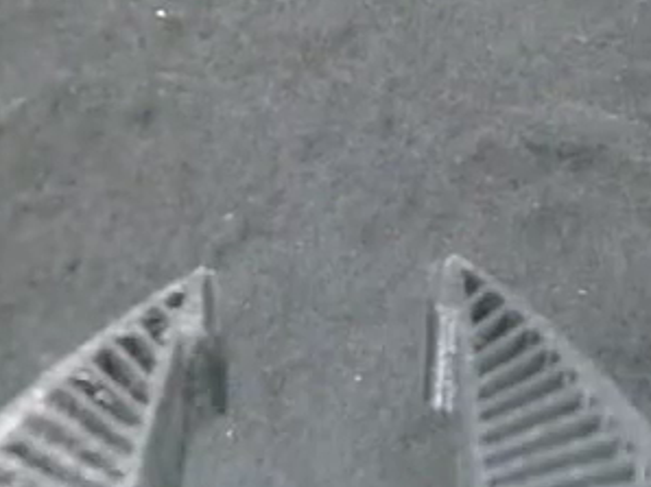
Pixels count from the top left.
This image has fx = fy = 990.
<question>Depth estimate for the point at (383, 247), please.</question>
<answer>18.7 centimeters</answer>
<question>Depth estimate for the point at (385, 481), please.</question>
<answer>17.4 centimeters</answer>
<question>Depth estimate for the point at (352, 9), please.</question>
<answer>20.4 centimeters</answer>
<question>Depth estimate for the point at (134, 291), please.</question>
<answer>18.4 centimeters</answer>
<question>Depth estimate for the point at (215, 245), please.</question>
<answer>18.7 centimeters</answer>
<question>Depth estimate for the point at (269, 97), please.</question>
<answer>19.7 centimeters</answer>
